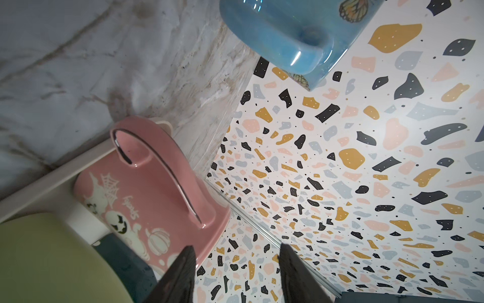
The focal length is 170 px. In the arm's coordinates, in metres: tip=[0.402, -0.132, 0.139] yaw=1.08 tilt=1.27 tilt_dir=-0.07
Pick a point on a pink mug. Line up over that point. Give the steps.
Pink mug: pixel (142, 190)
Where the gripper would land: (56, 106)
Error right in the image: about -0.023 m, after correcting for the viewing angle (in raw pixels, the point is right of the landing spot)
Error up in the image: about -0.040 m
Image right, in the arm's axes = (cos(yaw), sin(yaw)) = (cos(1.08), sin(1.08)) = (0.471, 0.882)
Image up, in the arm's axes = (-sin(yaw), cos(yaw)) = (-0.882, 0.471)
Move = error right * image right + error up * image up = -0.023 * (0.471, 0.882) + (-0.040) * (-0.882, 0.471) = (0.024, -0.039) m
New position = tip + move = (0.402, -0.132) + (0.024, -0.039) = (0.426, -0.171) m
Length of the move = sqrt(0.024^2 + (-0.039)^2) = 0.046 m
Lined up to begin with (within 0.02 m)? 0.046 >= 0.02, so no
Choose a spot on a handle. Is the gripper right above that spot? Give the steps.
Handle: pixel (143, 143)
Where the gripper would land: (56, 106)
Error right in the image: about 0.012 m
Error up in the image: about -0.014 m
Image right, in the arm's axes = (cos(yaw), sin(yaw)) = (cos(1.08), sin(1.08)) = (0.471, 0.882)
Image up, in the arm's axes = (-sin(yaw), cos(yaw)) = (-0.882, 0.471)
Move = error right * image right + error up * image up = 0.012 * (0.471, 0.882) + (-0.014) * (-0.882, 0.471) = (0.018, 0.004) m
New position = tip + move = (0.402, -0.132) + (0.018, 0.004) = (0.420, -0.128) m
Length of the move = sqrt(0.018^2 + 0.004^2) = 0.018 m
Lined up (within 0.02 m)? 0.018 < 0.02, so yes
